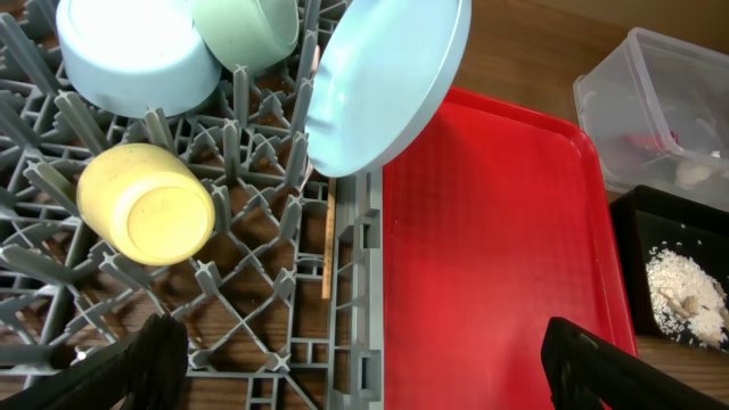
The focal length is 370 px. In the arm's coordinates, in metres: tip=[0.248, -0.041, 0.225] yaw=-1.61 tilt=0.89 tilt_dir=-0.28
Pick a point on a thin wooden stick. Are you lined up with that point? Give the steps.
Thin wooden stick: at (325, 280)
Where the gripper would land, going straight down: (285, 352)
Error right in the picture ≈ 0.028 m
Error up in the picture ≈ 0.057 m
Picture right, in the arm's axes = (cos(yaw), sin(yaw)) = (cos(-1.61), sin(-1.61)) = (-0.039, -0.999)
Picture up, in the arm's axes = (-sin(yaw), cos(yaw)) = (0.999, -0.039)
Move = error right * picture right + error up * picture up = 0.028 * (-0.039, -0.999) + 0.057 * (0.999, -0.039) = (0.056, -0.030) m
New position = tip + move = (0.248, -0.041) + (0.056, -0.030) = (0.304, -0.071) m
Length of the move = sqrt(0.056^2 + (-0.030)^2) = 0.064 m
Lined up (within 0.02 m)? 0.064 >= 0.02, so no
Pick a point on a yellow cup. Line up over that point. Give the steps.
Yellow cup: at (145, 203)
Where the gripper would land, going straight down: (285, 352)
Error right in the picture ≈ -0.093 m
Error up in the picture ≈ 0.073 m
Picture right, in the arm's axes = (cos(yaw), sin(yaw)) = (cos(-1.61), sin(-1.61)) = (-0.039, -0.999)
Picture up, in the arm's axes = (-sin(yaw), cos(yaw)) = (0.999, -0.039)
Move = error right * picture right + error up * picture up = -0.093 * (-0.039, -0.999) + 0.073 * (0.999, -0.039) = (0.077, 0.090) m
New position = tip + move = (0.248, -0.041) + (0.077, 0.090) = (0.325, 0.049) m
Length of the move = sqrt(0.077^2 + 0.090^2) = 0.118 m
Already lined up (within 0.02 m)? 0.118 >= 0.02, so no
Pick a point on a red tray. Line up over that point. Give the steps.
Red tray: at (502, 260)
Where the gripper would land, going straight down: (285, 352)
Error right in the picture ≈ 0.225 m
Error up in the picture ≈ 0.096 m
Picture right, in the arm's axes = (cos(yaw), sin(yaw)) = (cos(-1.61), sin(-1.61)) = (-0.039, -0.999)
Picture up, in the arm's axes = (-sin(yaw), cos(yaw)) = (0.999, -0.039)
Move = error right * picture right + error up * picture up = 0.225 * (-0.039, -0.999) + 0.096 * (0.999, -0.039) = (0.087, -0.229) m
New position = tip + move = (0.248, -0.041) + (0.087, -0.229) = (0.335, -0.270) m
Length of the move = sqrt(0.087^2 + (-0.229)^2) = 0.245 m
Already lined up (within 0.02 m)? 0.245 >= 0.02, so no
